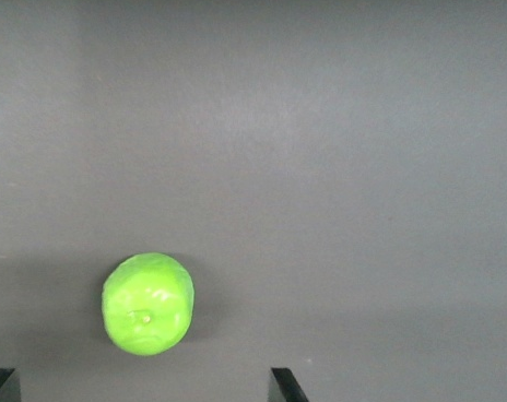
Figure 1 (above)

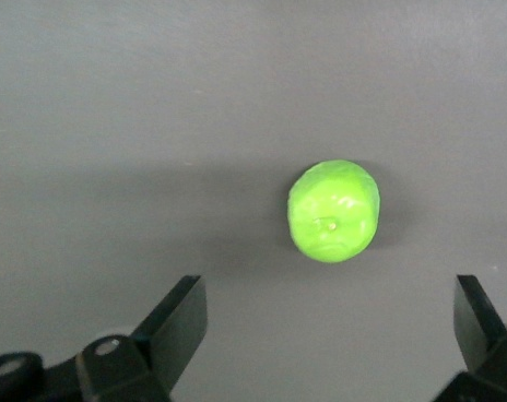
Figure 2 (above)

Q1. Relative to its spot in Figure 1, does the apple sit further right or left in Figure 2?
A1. right

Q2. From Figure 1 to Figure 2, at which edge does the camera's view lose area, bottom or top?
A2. top

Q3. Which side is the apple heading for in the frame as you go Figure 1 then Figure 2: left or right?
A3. right

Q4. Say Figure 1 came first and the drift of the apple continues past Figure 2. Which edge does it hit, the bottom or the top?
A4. the top

